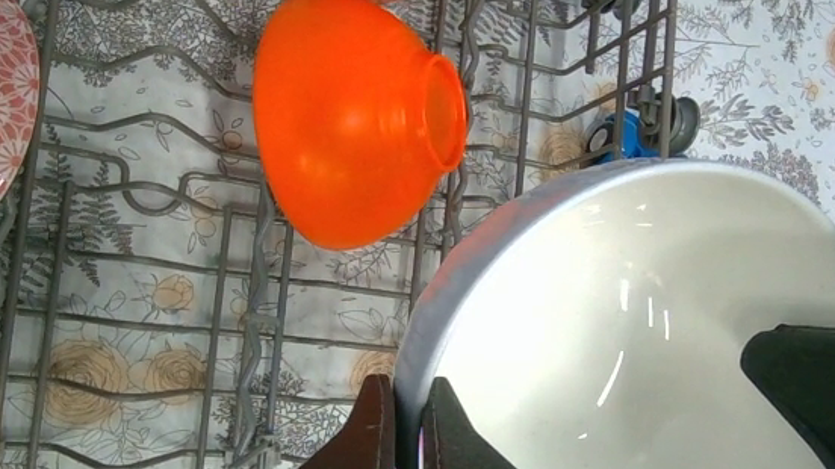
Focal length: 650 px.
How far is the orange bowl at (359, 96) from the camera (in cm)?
26.5
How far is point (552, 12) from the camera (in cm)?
39.4
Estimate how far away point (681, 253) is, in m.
0.169
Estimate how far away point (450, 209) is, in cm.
35.8
